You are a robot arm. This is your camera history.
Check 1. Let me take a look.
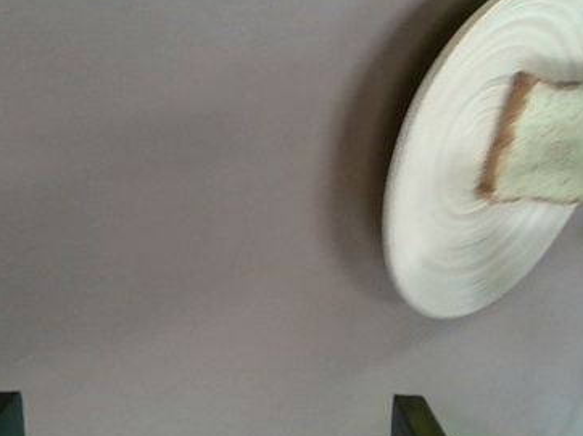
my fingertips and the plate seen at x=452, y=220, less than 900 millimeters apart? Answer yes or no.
Yes.
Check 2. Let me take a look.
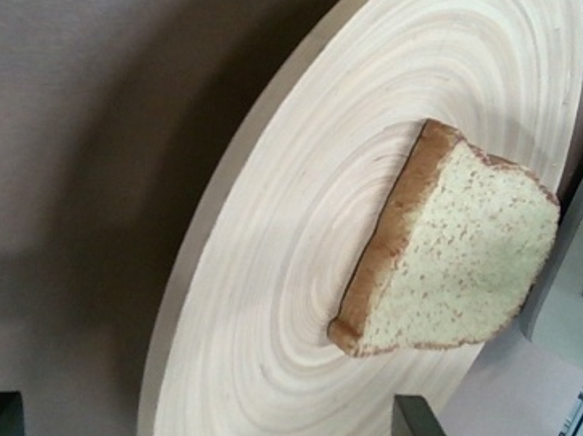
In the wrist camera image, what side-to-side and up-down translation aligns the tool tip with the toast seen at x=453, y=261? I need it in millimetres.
right: 115, up: 15
